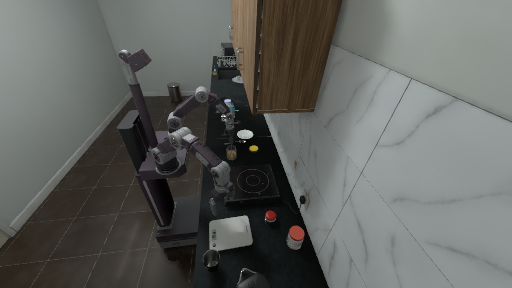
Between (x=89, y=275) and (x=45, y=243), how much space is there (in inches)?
24.02

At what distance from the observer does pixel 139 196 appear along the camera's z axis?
2.231 metres

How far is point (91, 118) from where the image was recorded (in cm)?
297.8

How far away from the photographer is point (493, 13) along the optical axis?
30.8 centimetres

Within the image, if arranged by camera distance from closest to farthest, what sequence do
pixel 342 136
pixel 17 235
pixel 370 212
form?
pixel 370 212
pixel 342 136
pixel 17 235

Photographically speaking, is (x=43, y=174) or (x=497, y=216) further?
(x=43, y=174)

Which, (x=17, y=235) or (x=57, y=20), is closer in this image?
(x=17, y=235)

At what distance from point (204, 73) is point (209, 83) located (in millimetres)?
239

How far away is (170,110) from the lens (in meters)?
3.880

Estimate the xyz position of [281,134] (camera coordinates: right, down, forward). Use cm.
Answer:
(19.8, -7.4, 150.7)

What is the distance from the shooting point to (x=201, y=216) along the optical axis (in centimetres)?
112.8

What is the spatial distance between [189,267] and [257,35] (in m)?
1.851

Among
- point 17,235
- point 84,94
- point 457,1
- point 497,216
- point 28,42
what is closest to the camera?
point 497,216

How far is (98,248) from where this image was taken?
69.51 inches

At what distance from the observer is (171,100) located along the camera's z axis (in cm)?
413.5

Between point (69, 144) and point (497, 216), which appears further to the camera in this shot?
point (69, 144)

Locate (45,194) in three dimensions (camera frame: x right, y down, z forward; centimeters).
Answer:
(-233.3, 56.0, 215.2)

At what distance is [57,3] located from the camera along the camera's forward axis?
8.088ft

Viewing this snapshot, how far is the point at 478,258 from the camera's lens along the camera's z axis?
340 millimetres

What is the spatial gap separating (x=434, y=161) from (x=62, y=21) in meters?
3.941

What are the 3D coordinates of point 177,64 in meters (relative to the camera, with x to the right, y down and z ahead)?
(-1.642, -1.663, 4.062)

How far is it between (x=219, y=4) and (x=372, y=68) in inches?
155.07

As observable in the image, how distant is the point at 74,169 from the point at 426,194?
3434mm
